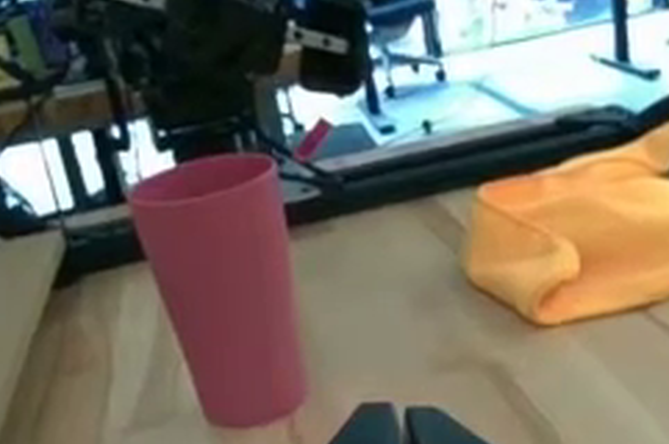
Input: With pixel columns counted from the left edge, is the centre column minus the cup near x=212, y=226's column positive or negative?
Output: positive
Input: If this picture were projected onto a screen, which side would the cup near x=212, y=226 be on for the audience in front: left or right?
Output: left
